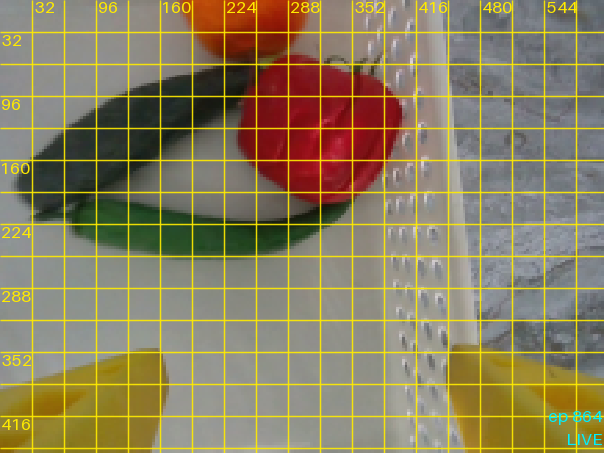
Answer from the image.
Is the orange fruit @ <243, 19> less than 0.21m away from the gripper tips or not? Yes.
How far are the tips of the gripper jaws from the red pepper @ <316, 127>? Around 0.093m.
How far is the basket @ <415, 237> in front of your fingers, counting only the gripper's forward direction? Around 0.084m.
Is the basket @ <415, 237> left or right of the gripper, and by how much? Right: 0.052m.
